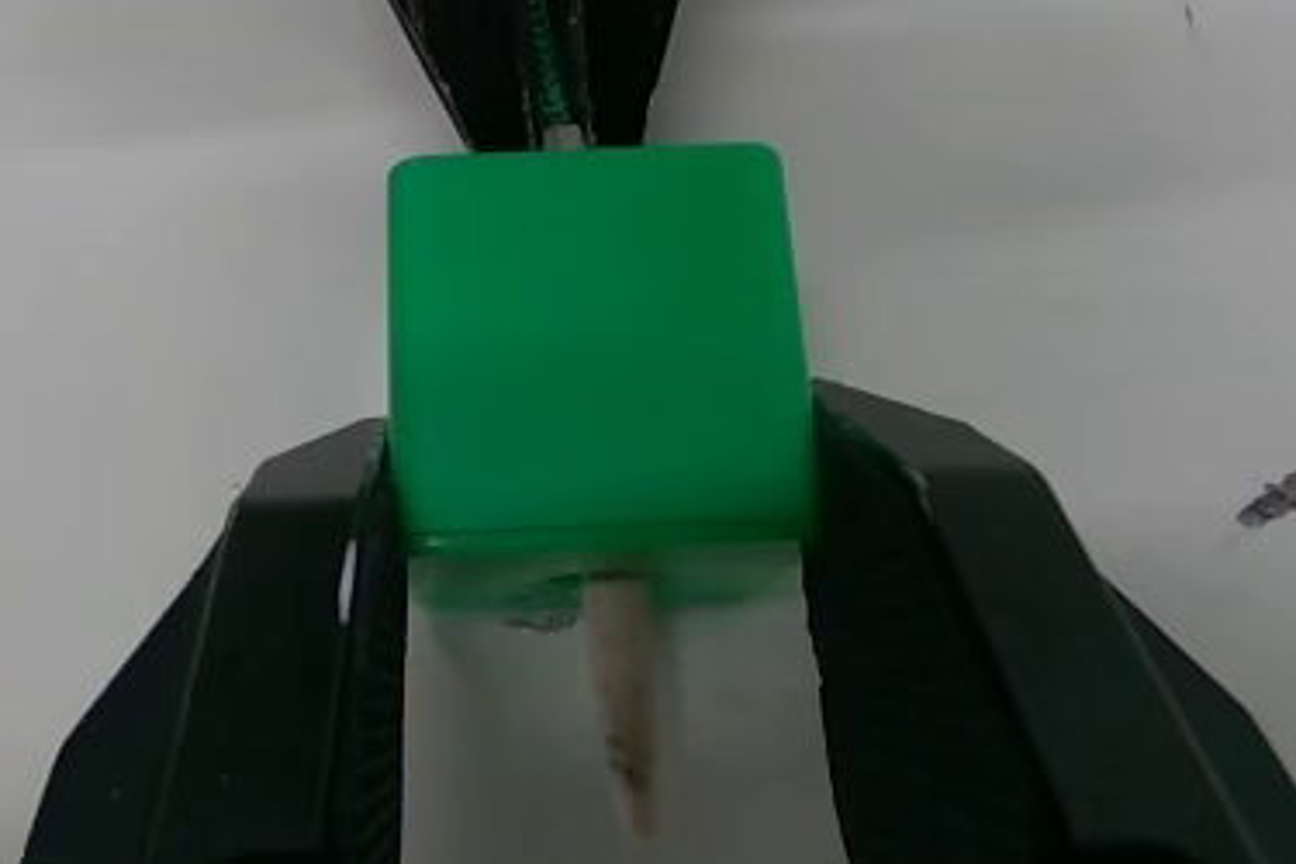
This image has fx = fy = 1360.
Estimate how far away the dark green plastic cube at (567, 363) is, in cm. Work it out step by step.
Physical size ≈ 2.6 cm
Edges: (392, 371), (803, 354)
Size in the image = √((803 − 392)² + (371 − 354)²) = 411 px
Depth = focal length × physical size ÷ size in the image = 1360 × 2.6 ÷ 411 = 8.6 cm
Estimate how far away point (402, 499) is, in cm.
8.3
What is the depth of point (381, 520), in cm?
8.0
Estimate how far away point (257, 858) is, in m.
0.06
